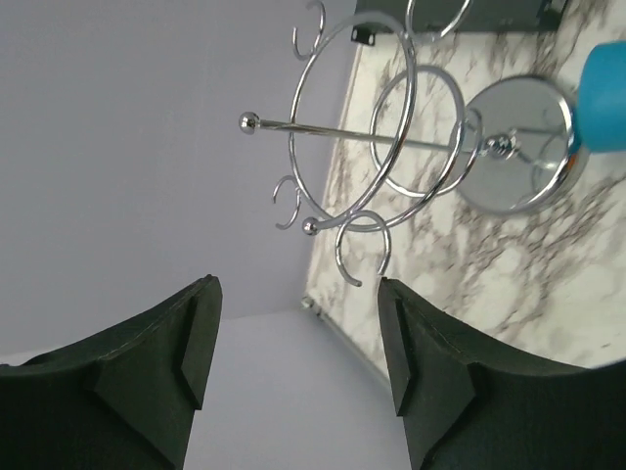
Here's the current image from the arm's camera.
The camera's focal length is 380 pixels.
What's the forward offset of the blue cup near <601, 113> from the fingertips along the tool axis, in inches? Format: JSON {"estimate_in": 6.5}
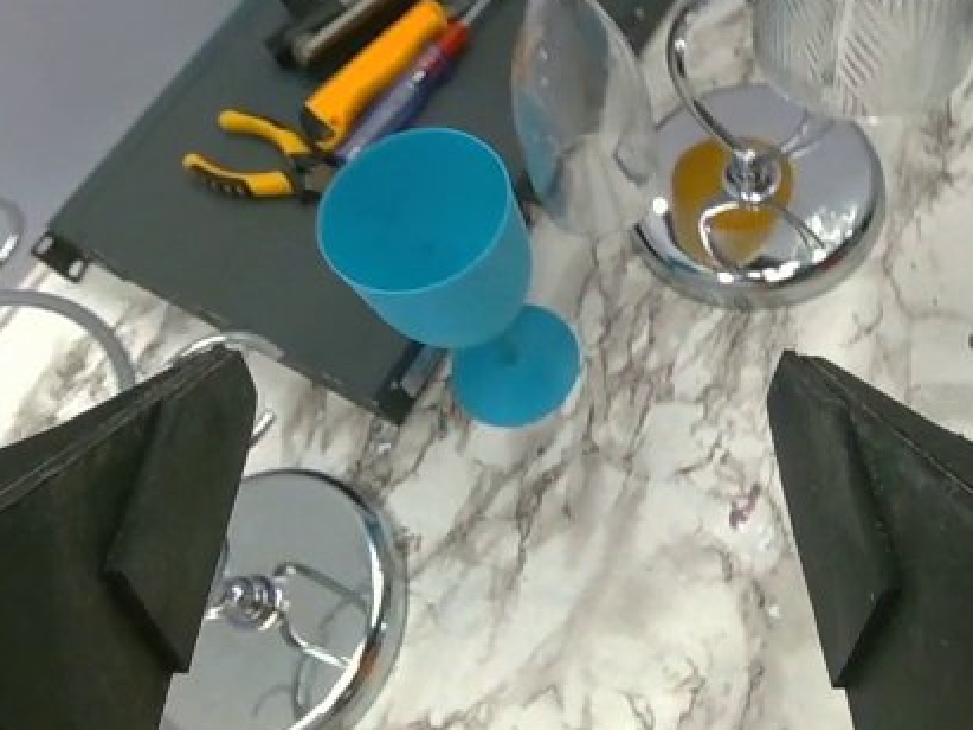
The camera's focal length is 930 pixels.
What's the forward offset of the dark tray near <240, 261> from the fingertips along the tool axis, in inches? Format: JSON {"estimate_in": 10.9}
